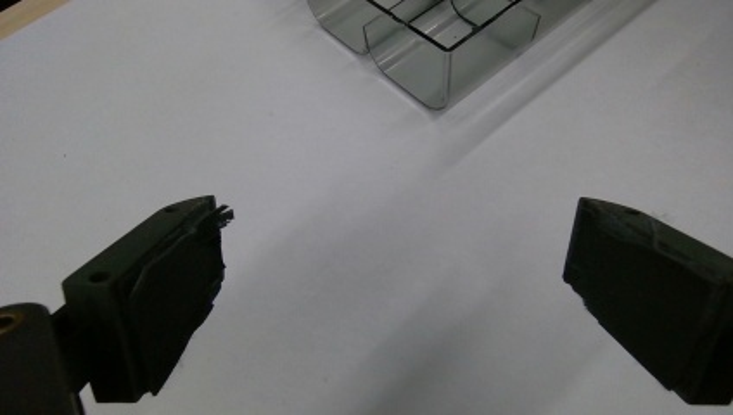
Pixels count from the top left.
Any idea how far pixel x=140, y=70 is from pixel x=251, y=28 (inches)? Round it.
3 inches
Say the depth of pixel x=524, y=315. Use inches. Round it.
6 inches
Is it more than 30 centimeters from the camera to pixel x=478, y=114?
no
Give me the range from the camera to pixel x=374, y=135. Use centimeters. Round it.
19 centimeters
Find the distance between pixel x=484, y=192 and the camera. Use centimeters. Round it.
17 centimeters
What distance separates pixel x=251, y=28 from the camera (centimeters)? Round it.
25 centimeters
